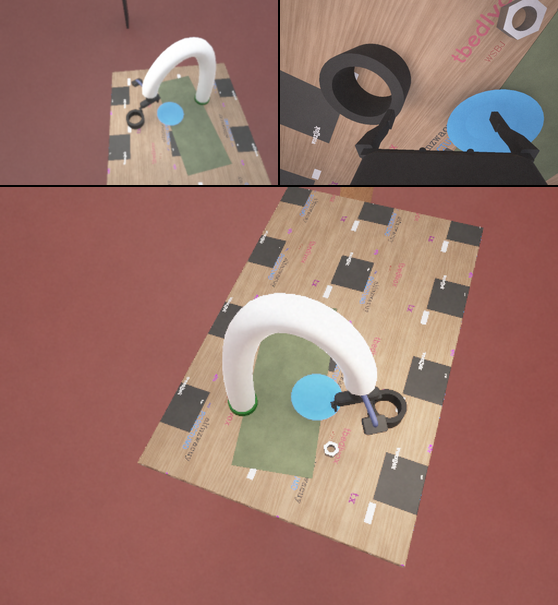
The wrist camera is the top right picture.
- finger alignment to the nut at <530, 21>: 10.0 cm to the right; 9.0 cm up.
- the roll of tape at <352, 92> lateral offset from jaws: 13.3 cm to the left.
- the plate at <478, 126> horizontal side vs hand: Right.
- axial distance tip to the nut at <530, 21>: 5.8 cm.
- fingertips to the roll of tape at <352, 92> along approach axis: 5.4 cm.
